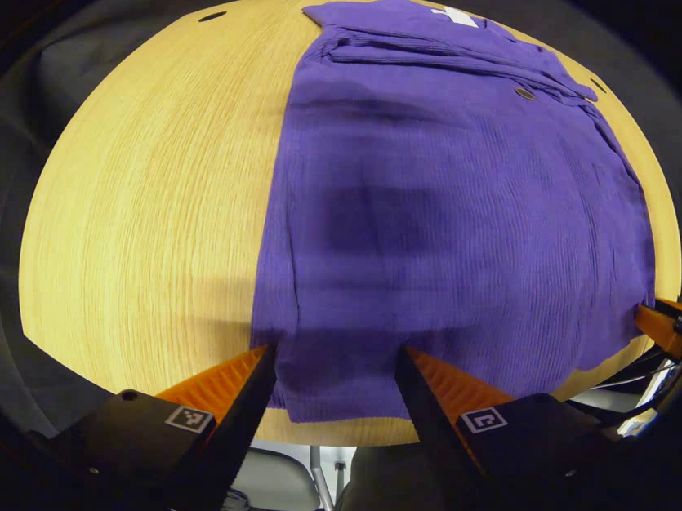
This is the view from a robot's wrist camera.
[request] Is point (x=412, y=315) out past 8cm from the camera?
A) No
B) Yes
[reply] B
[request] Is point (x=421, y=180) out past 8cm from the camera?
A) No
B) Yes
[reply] B
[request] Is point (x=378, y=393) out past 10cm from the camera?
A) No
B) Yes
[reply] B
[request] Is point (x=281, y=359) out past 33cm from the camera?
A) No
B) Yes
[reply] A
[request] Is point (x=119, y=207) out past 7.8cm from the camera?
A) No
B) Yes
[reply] B
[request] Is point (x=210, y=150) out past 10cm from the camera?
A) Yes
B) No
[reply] A
